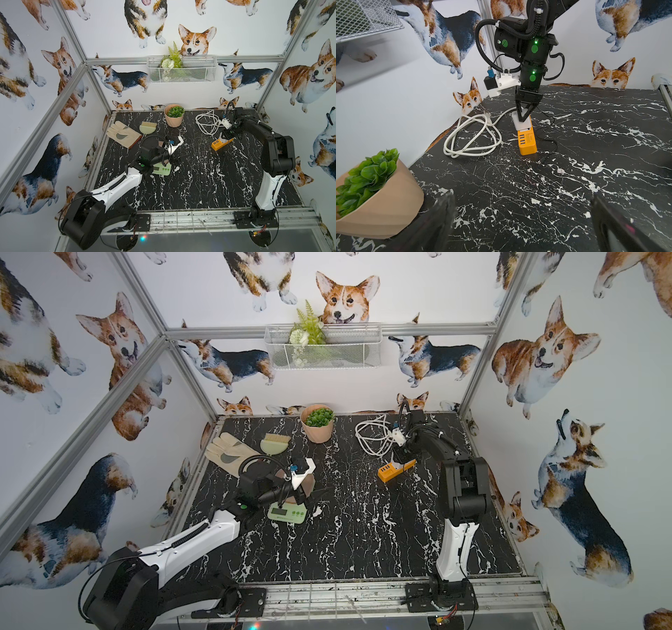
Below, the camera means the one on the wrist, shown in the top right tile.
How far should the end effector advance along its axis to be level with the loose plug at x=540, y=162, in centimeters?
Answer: Approx. 22.8 cm.
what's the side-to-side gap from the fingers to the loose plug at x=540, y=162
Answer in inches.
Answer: Best guess: 1.8 in right.
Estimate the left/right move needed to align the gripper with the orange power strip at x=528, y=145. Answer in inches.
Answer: Estimate: 0.5 in right.
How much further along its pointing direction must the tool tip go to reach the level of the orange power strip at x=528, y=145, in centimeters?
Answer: 26.0 cm ahead.
